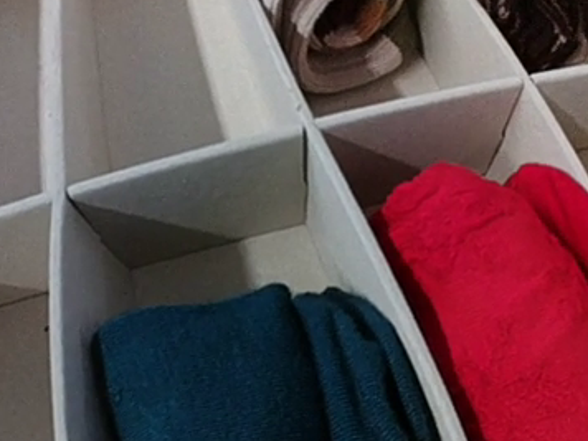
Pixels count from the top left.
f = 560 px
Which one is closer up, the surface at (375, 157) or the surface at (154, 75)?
the surface at (375, 157)
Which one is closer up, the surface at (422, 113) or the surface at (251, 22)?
the surface at (422, 113)
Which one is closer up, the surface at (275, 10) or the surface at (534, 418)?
the surface at (534, 418)
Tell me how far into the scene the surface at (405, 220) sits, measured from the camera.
approx. 0.114 m
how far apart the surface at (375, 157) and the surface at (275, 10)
approx. 0.049 m
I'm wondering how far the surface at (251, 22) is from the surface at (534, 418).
approx. 0.123 m
